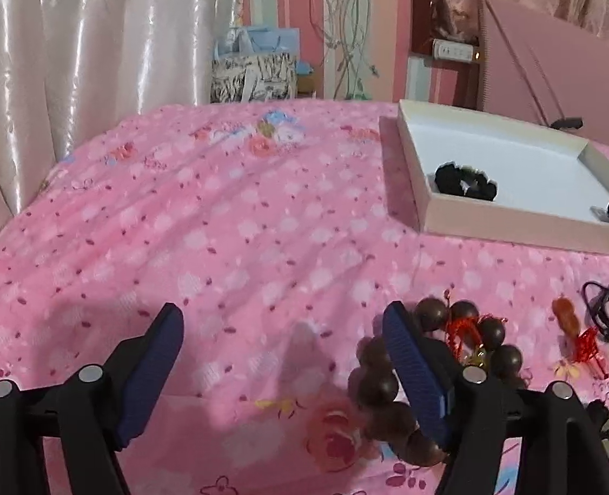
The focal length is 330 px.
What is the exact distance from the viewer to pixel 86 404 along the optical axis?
0.192 ft

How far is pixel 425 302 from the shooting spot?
0.174m

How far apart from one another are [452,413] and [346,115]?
0.413m

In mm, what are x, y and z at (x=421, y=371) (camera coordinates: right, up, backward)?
(33, -35, -84)

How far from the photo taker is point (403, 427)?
120 millimetres

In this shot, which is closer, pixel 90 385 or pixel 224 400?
pixel 90 385

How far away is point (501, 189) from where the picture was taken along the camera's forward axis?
0.292m

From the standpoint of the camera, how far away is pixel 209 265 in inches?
7.97

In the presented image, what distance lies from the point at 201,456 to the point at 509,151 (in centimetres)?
45.2

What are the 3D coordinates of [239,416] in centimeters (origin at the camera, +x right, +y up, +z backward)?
(-2.8, -7.6, -13.5)

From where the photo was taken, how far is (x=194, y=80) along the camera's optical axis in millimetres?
518

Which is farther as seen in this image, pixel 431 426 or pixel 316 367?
pixel 316 367

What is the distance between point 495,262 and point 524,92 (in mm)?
1019

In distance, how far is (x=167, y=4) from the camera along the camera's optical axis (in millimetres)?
412

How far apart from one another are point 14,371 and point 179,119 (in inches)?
14.62

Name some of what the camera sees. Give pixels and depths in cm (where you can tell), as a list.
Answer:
- brown bead bracelet (390, 387)
- shallow white box (520, 217): 21.5 cm
- pink headboard (579, 84)
- small orange charm (568, 311)
- black scrunchie (465, 182): 27.7 cm

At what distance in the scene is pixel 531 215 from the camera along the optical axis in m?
0.212

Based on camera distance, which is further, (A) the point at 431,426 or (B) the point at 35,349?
(B) the point at 35,349
